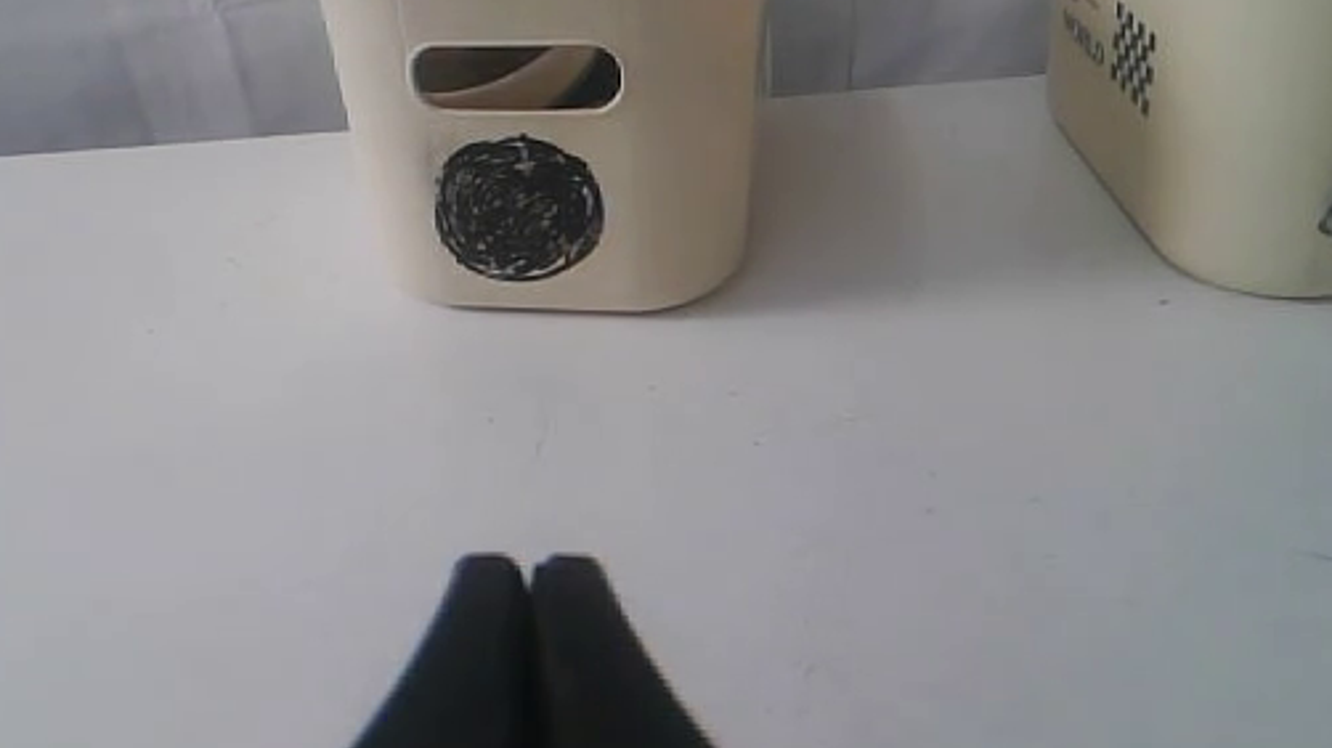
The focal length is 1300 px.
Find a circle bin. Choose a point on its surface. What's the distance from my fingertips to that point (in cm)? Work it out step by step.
Where the fingertips would meet: at (528, 650), depth ~ 12.0 cm
Circle bin: at (611, 208), depth ~ 49.3 cm
Ahead = object depth - fingertip depth = 49.3 - 12.0 = 37.3 cm
Right of the fingertips ~ 3.7 cm
Down from the fingertips ~ -6.8 cm
Distance = sqrt(ahead**2 + right**2 + down**2) = sqrt(37.3**2 + 3.7**2 + (-6.8)**2) = 38.1 cm
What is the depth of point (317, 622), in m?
0.388
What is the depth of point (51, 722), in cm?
36.2
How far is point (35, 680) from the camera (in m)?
0.377
